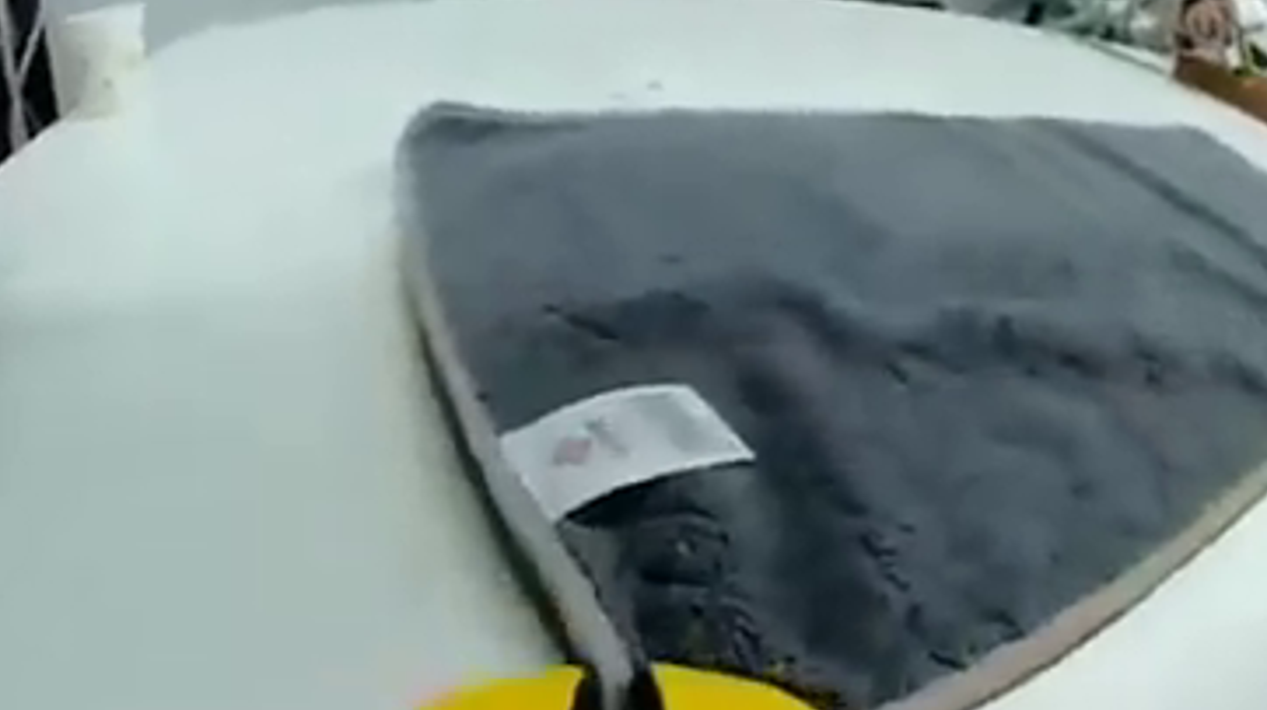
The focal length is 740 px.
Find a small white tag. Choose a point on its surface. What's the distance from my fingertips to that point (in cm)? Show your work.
Where the fingertips would meet: at (594, 625), depth ~ 12.4 cm
Small white tag: at (645, 431), depth ~ 17.3 cm
Forward = object depth - fingertip depth = 17.3 - 12.4 = 4.9 cm
Right of the fingertips ~ 1.1 cm
Down from the fingertips ~ -2.9 cm
Straight-line distance = sqrt(forward**2 + right**2 + down**2) = sqrt(4.9**2 + 1.1**2 + (-2.9)**2) = 5.8 cm
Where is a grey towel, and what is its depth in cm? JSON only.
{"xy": [1009, 358], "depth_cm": 21.0}
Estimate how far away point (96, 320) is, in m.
0.229
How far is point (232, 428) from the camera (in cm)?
18.5
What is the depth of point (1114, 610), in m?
0.133
